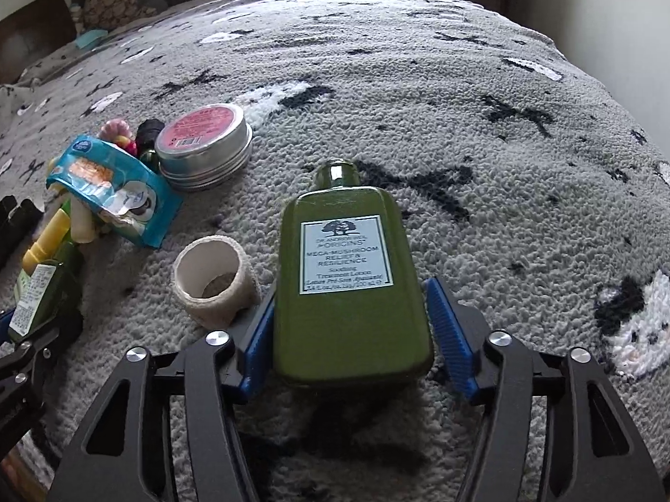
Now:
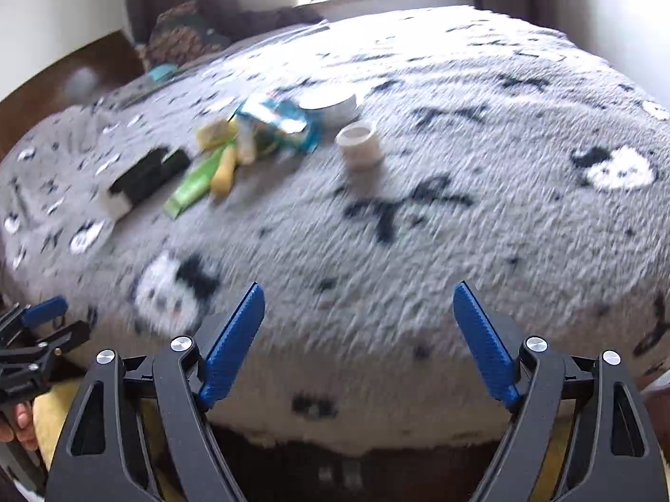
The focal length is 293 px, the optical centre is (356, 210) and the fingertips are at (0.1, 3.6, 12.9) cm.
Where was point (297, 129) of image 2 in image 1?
[133, 206]
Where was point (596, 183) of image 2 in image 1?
[620, 365]
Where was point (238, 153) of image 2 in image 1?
[70, 226]
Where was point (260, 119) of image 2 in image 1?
[78, 190]
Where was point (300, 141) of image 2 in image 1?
[139, 229]
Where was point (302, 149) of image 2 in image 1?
[144, 241]
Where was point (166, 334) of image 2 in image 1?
out of view
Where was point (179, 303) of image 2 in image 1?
out of view
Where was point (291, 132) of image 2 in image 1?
[123, 213]
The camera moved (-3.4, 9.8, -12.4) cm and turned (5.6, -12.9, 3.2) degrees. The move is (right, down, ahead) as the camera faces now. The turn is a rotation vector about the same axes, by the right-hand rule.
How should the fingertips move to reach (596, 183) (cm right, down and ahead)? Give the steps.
In image 1: (620, 365)
Lens distortion: too large to triangulate
Estimated depth ≈ 16.7 cm
Right of the camera ≈ 18.4 cm
Down from the camera ≈ -2.1 cm
Offset = (right, down, depth) − fingertips = (18.4, -2.1, 16.7) − (0.1, 3.6, 12.9) = (18.3, -5.7, 3.8) cm
If I closed now, would that point be between the fingertips? no
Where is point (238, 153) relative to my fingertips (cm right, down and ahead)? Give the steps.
In image 1: (70, 226)
Lens distortion: too large to triangulate
Estimated depth ≈ 28.8 cm
Right of the camera ≈ -12.5 cm
Down from the camera ≈ -6.1 cm
Offset = (right, down, depth) − fingertips = (-12.5, -6.1, 28.8) − (0.1, 3.6, 12.9) = (-12.6, -9.7, 15.9) cm
If I closed now, would that point be between the fingertips? no
